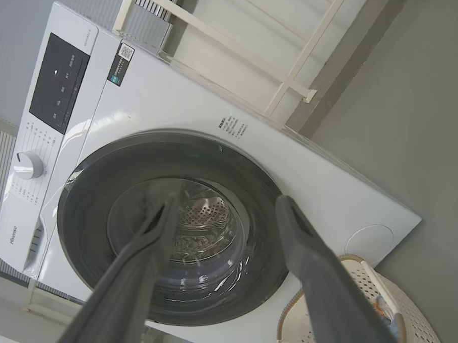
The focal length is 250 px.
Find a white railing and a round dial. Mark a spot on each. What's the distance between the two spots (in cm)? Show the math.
White railing: pixel (308, 47), depth ≈ 113.2 cm
Round dial: pixel (28, 164), depth ≈ 46.9 cm
Difference across the image ≈ 94.0 cm
Depth difference = 113.2 - 46.9 = 66.3 cm
Total distance = √(difference across the image² + depth difference²) = √(94.0² + 66.3²) = 115.0 cm
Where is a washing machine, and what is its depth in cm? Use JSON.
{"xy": [131, 124], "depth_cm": 43.5}
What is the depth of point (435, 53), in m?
0.708
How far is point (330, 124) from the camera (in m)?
1.093
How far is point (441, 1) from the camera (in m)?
0.783
